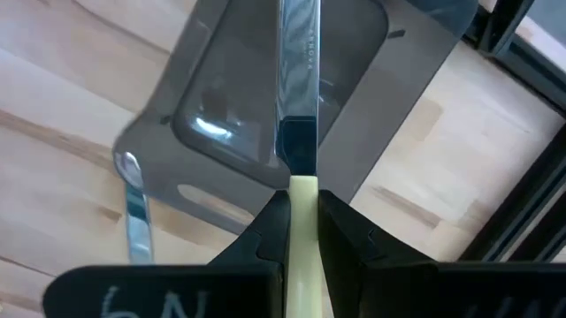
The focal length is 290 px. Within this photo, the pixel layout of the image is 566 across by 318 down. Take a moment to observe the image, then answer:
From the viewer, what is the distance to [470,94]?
0.255 metres

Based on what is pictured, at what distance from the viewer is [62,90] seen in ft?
0.735

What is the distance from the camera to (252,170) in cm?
25.6

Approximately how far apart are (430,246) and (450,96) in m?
0.152

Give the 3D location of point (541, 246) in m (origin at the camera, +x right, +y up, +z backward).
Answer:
(0.265, -0.090, -0.289)

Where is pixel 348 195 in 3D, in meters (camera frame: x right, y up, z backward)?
(0.065, -0.036, -0.270)

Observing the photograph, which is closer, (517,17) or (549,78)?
(517,17)

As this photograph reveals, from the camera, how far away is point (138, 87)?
228mm

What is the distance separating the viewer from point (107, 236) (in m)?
0.261

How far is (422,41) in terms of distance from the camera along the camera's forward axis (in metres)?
0.236

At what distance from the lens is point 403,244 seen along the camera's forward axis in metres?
0.068

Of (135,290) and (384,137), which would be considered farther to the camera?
(384,137)

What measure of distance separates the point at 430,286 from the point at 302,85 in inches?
3.13

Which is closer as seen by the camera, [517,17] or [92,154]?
[517,17]

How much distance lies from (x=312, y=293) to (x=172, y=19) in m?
0.212

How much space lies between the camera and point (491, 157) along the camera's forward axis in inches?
10.76

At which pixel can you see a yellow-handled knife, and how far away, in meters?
[299, 132], 0.106 meters

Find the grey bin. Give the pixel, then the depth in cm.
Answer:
(265, 97), 23.9 cm

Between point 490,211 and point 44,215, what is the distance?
42.1cm
